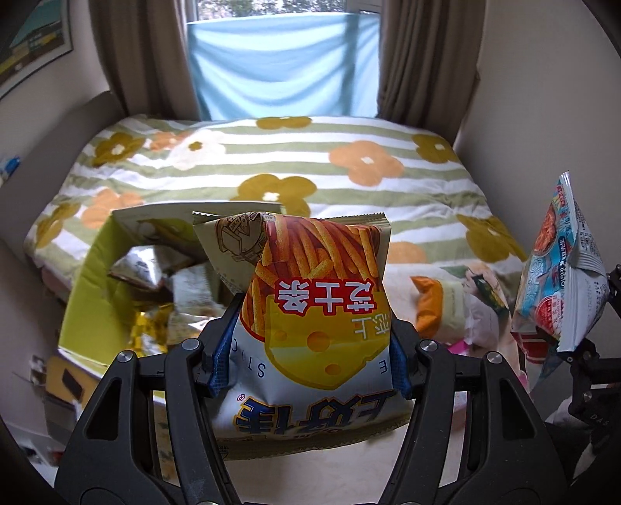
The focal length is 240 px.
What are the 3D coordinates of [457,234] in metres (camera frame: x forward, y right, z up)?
(0.662, 0.471, 0.014)

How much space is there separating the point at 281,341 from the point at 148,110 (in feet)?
5.862

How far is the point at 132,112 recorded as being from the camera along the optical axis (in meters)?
1.100

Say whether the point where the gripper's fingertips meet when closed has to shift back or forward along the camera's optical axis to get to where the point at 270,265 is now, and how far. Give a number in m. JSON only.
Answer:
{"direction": "back", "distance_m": 0.040}

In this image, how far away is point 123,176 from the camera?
0.798 meters

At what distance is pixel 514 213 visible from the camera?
0.780 m

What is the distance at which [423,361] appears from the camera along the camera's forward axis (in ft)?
0.229

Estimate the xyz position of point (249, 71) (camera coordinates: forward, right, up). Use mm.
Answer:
(1156, -367, 1009)

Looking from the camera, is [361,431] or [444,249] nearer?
[361,431]

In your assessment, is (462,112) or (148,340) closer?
(148,340)

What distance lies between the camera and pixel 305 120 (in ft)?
3.649

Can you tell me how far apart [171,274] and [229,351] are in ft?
1.075

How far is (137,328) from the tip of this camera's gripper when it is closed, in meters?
0.325

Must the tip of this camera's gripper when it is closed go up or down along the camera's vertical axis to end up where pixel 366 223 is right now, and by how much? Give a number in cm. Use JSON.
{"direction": "up", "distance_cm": 4.2}

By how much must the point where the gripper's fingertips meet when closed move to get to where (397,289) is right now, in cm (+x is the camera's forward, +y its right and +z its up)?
(26.8, 15.4, -5.6)

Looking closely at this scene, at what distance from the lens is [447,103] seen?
3.598 feet

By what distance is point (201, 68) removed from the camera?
111.2 centimetres

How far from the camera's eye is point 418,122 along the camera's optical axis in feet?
4.101

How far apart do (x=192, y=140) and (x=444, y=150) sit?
1.264 metres

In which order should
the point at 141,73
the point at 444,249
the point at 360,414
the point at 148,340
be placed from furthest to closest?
1. the point at 141,73
2. the point at 444,249
3. the point at 148,340
4. the point at 360,414

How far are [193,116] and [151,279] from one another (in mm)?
1443

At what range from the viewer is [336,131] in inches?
41.32

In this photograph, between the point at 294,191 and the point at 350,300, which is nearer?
the point at 350,300

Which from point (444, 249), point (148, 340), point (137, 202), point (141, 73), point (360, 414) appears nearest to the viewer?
point (360, 414)

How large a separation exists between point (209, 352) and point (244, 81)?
1.565 m

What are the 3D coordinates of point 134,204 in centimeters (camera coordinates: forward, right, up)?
(75.1, -69.7, 13.4)

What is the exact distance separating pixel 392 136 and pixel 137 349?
1.253m
